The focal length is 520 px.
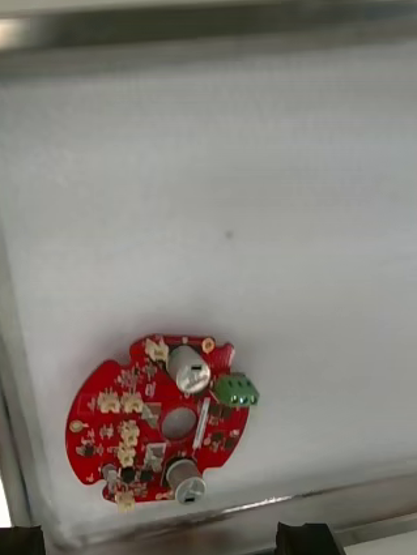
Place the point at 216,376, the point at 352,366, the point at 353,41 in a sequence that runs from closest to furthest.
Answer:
the point at 353,41 → the point at 216,376 → the point at 352,366

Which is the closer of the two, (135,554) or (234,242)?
(234,242)

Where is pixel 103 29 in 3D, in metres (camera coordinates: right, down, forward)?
(-0.035, -0.082, 0.171)

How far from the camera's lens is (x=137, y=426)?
0.23m

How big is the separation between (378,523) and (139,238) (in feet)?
0.65

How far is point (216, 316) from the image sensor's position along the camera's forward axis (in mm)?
242

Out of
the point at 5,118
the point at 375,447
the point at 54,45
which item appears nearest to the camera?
the point at 54,45

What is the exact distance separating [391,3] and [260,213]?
91 mm

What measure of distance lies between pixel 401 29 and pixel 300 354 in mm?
150

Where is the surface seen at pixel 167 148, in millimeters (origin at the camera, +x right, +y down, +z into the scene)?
(-17, -53, 213)

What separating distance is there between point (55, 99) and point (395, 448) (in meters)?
0.25

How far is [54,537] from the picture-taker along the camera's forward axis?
0.25 m

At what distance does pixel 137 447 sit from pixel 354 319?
4.87 inches

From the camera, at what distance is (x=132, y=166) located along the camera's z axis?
0.692 feet

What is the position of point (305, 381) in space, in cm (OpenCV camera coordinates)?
(4.9, 5.4, 26.6)

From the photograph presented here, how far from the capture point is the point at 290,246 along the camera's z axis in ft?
0.79

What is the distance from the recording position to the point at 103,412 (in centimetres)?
22.5

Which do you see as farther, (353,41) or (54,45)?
(353,41)

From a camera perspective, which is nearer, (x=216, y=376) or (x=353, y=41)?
(x=353, y=41)

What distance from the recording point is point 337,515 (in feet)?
0.91

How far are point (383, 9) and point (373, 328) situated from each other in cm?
14.4

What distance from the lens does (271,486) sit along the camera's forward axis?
28.2 centimetres

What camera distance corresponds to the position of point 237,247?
234 millimetres
